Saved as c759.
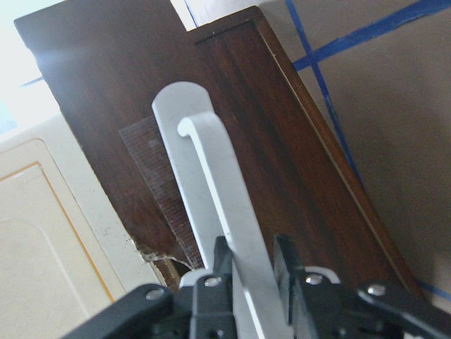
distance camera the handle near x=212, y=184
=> 13.9 centimetres
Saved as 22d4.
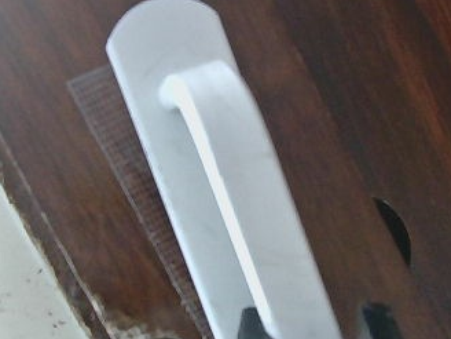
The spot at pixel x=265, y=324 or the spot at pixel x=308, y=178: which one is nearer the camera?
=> the spot at pixel x=265, y=324
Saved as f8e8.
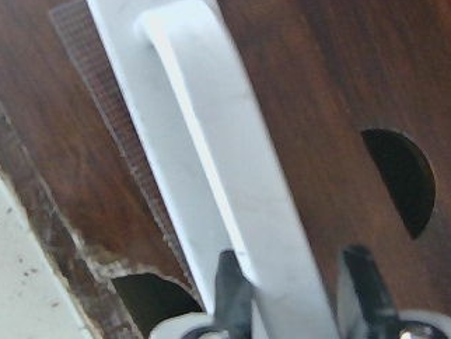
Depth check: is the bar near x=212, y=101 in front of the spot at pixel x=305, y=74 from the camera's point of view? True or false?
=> true
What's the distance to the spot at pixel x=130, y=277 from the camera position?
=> 19.1 centimetres
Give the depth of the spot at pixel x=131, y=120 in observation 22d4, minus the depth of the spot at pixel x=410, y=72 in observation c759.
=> -5.2 centimetres
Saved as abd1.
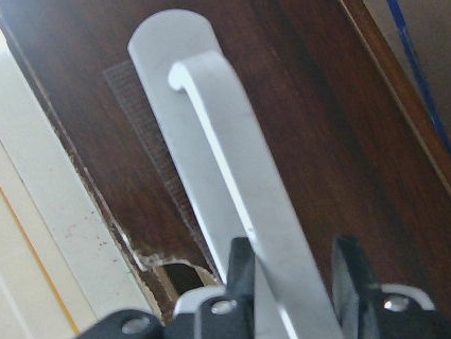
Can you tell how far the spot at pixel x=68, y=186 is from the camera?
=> 29.2 centimetres
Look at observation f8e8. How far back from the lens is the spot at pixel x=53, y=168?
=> 18.5 centimetres
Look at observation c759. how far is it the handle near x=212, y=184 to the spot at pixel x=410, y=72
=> 16.2 centimetres
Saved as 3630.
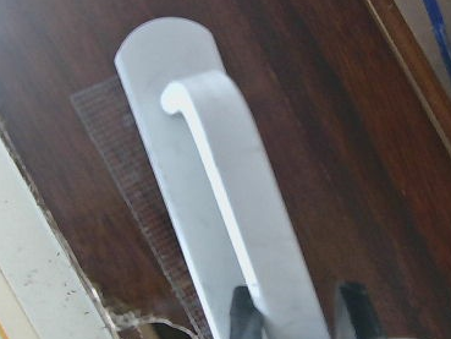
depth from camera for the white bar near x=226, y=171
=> 13.5 centimetres
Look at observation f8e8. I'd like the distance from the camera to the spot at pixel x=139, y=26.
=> 15.9 centimetres
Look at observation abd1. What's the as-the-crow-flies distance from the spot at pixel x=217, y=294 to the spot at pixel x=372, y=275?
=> 4.0 centimetres
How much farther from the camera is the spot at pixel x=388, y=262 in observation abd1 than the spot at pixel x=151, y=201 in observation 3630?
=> 13.3 centimetres
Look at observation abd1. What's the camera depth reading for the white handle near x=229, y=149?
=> 14.2 centimetres
